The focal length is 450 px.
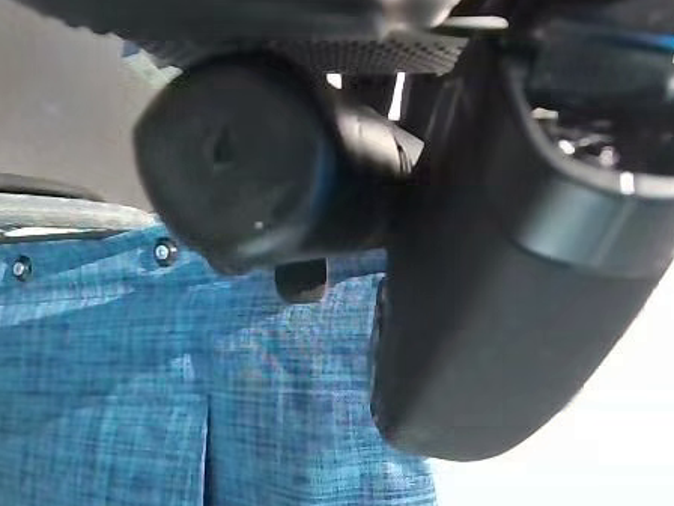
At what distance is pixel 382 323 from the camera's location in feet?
0.250

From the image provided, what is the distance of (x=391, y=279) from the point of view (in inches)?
2.90

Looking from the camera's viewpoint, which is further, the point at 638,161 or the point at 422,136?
the point at 422,136

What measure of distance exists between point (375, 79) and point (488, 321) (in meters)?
0.062

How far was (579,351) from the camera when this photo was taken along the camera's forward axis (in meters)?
0.063

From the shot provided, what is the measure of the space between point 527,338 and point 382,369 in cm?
2.4

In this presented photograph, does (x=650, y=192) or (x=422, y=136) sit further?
(x=422, y=136)

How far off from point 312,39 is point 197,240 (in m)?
0.031

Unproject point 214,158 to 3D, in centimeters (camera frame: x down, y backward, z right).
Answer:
(-1.2, -5.6, -1.5)

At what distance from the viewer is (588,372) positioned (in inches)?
2.59

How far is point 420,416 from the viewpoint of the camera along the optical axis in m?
0.073

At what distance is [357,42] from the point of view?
0.230 feet

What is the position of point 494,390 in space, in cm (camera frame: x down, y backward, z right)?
(2.0, -6.7, 2.3)

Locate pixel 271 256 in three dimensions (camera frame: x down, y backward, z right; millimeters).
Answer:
(0, -63, -9)

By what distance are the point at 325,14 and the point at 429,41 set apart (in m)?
0.026

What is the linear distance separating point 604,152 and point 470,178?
0.63 inches

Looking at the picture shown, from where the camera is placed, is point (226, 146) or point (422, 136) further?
point (422, 136)

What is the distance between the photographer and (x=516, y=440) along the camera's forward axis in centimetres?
7.7

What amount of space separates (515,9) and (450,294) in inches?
1.42

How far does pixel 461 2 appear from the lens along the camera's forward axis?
59 millimetres

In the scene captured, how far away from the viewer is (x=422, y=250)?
0.066 meters
